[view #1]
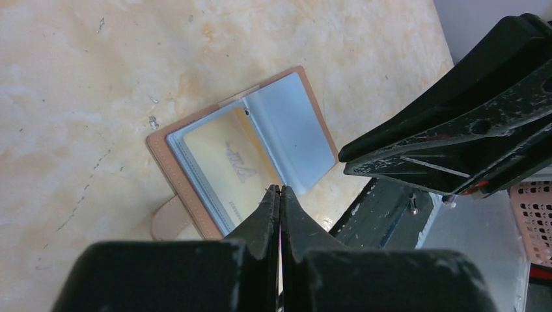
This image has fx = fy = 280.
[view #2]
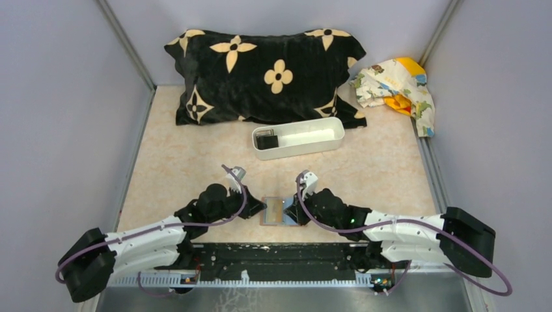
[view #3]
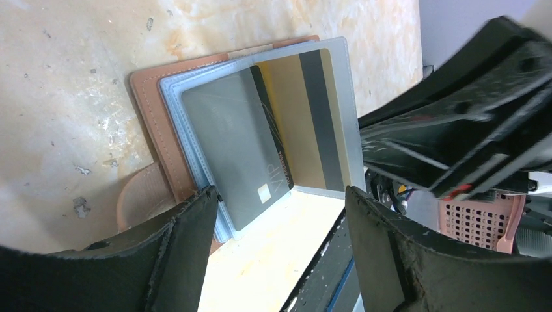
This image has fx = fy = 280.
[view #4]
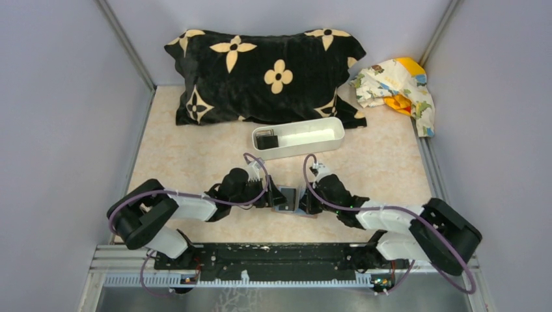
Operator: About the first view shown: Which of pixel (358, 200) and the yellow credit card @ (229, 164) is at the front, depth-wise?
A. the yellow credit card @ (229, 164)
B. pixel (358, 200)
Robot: A
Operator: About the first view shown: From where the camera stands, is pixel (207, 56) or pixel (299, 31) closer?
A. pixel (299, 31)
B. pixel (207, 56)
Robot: B
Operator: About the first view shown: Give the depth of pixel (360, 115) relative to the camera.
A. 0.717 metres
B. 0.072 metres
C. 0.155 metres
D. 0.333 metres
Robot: D
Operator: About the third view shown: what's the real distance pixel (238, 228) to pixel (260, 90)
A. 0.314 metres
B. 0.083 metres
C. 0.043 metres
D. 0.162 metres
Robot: B
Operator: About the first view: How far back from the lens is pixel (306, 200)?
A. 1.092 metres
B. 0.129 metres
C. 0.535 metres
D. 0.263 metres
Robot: D
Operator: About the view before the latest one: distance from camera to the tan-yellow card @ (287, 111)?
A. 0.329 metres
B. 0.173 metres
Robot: B
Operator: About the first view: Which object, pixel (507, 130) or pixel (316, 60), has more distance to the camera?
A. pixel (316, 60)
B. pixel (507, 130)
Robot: A
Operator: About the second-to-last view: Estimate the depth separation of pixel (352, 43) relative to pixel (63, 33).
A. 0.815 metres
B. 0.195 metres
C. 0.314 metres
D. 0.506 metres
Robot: B
